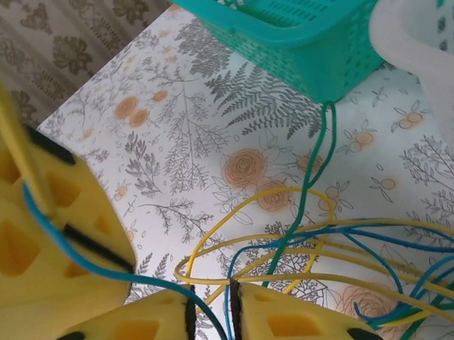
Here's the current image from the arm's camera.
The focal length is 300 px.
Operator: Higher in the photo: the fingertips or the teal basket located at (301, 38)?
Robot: In the photo, the teal basket located at (301, 38) appears higher than the fingertips.
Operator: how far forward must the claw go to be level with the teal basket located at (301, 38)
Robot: It's 10.9 cm.
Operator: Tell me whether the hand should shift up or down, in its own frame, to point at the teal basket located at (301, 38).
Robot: It's up.
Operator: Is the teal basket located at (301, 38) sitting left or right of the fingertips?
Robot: Right, that's it.
